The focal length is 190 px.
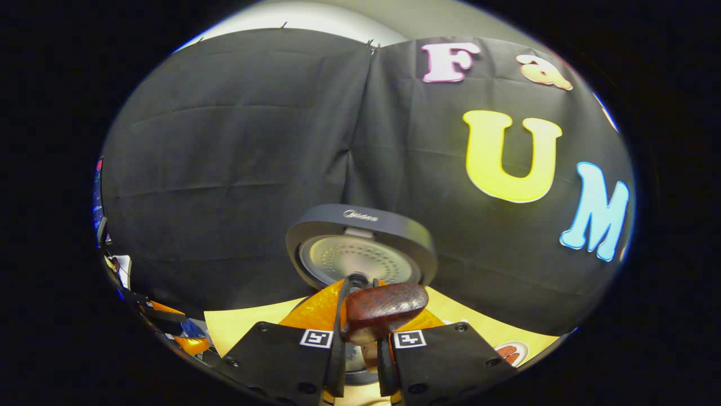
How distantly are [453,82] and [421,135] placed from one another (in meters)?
0.321

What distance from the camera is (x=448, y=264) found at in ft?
1.942

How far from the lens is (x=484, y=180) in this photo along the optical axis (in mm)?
470

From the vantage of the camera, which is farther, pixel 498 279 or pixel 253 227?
pixel 253 227

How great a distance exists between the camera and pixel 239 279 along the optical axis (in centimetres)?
83.7

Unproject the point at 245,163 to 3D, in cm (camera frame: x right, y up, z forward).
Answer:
(-57.3, 24.0, 73.3)

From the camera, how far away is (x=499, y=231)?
0.448m

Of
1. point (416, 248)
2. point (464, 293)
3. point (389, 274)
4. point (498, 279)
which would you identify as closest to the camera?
point (416, 248)

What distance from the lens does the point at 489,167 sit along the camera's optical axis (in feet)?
1.478

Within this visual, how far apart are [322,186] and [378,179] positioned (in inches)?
12.29

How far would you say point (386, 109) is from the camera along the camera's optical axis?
703 millimetres

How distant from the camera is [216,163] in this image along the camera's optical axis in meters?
0.643

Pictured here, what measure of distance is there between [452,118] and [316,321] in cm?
72.0

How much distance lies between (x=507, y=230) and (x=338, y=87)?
1.050m

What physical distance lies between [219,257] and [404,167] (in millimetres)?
1117

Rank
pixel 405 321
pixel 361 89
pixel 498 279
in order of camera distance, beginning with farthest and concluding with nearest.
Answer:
pixel 361 89 > pixel 498 279 > pixel 405 321

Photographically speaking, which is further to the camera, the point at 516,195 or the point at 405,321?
the point at 516,195

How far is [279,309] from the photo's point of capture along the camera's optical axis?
1.437ft

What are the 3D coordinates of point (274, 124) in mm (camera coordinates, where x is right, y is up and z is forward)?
(-440, 465, 743)

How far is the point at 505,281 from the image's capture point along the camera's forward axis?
0.414 m

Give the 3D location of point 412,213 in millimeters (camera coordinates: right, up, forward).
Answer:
(200, -33, 709)

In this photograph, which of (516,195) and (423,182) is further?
(423,182)

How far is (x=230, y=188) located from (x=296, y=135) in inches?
18.08
